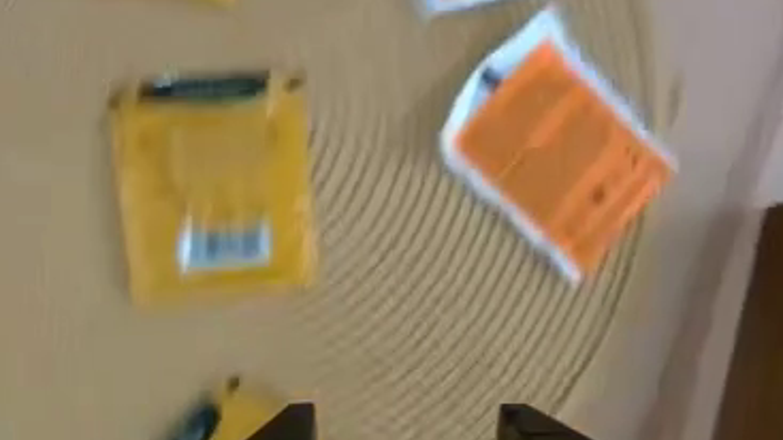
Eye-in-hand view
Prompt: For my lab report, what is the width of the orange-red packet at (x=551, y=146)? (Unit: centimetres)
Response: Roughly 7.9 centimetres.

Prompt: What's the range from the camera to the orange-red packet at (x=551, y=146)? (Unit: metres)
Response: About 0.252 metres from the camera.

